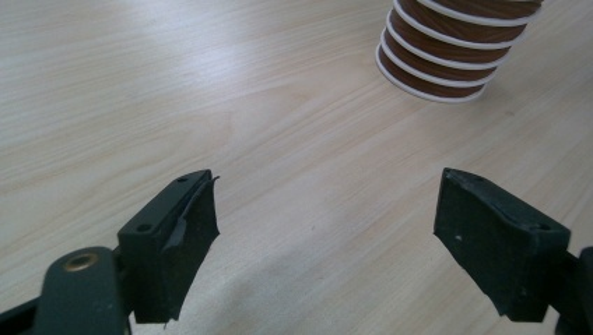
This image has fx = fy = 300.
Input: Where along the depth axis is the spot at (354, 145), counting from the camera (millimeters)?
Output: Somewhere near 186 mm.
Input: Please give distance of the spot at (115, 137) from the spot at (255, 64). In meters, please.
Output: 0.107 m
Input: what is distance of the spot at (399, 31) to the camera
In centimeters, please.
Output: Approximately 20.6 cm.
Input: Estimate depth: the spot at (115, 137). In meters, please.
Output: The spot at (115, 137) sits about 0.174 m away.
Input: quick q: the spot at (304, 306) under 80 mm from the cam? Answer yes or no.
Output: No.
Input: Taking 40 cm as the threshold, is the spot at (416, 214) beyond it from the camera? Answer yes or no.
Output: No.
